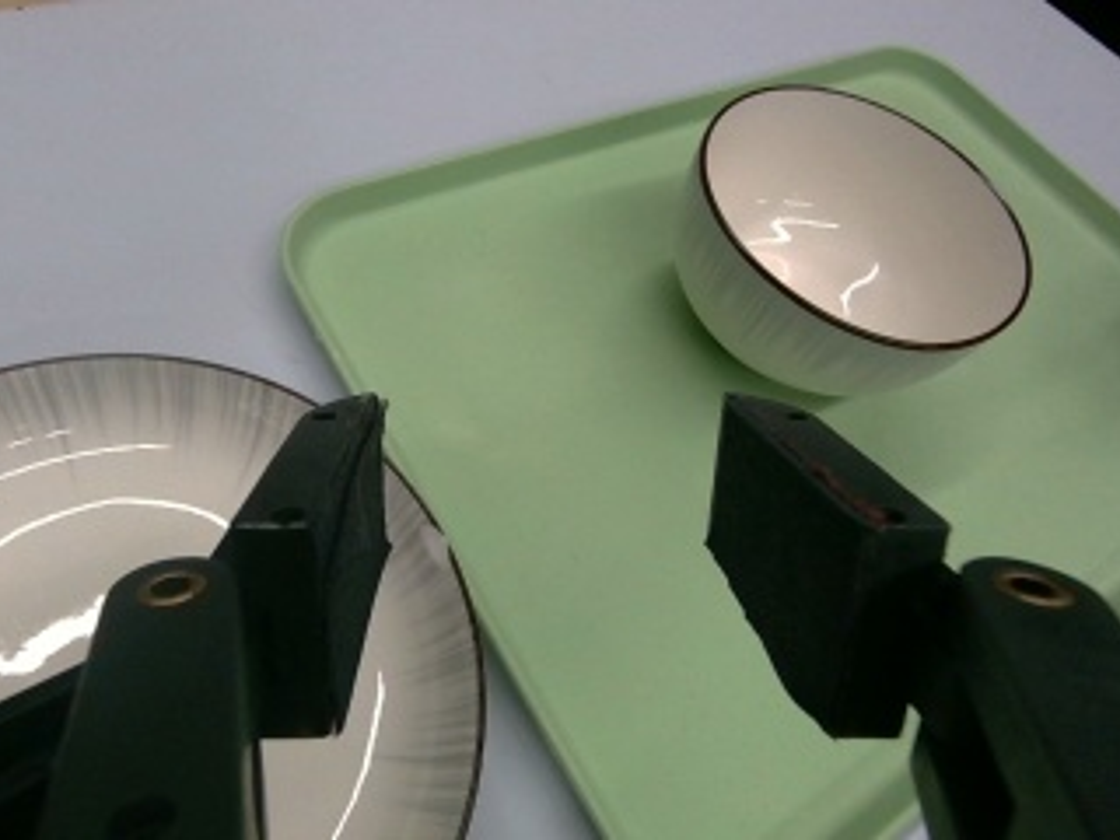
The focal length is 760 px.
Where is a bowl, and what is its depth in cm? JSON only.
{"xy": [855, 260], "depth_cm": 28.9}
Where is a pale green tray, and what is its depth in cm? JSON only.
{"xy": [477, 267], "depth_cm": 28.7}
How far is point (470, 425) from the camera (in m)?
0.252
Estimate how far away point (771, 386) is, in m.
0.284
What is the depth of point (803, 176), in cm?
29.0
